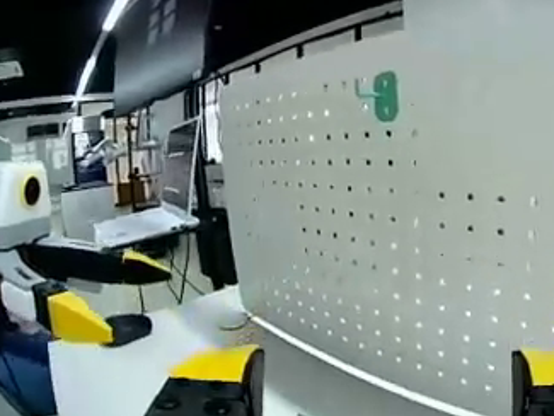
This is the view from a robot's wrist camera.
How far back from the lens is the board @ (534, 207)?
1. 13.2 centimeters 2. 20.6 centimeters
Answer: 2. 20.6 centimeters
How far back from the lens is point (386, 31)?
1. 565.1 centimeters 2. 341.3 centimeters 3. 935.7 centimeters
Answer: 2. 341.3 centimeters
How far back from the lens is point (454, 191)?
1. 17.0 centimeters 2. 11.2 centimeters 3. 25.8 centimeters
Answer: 3. 25.8 centimeters
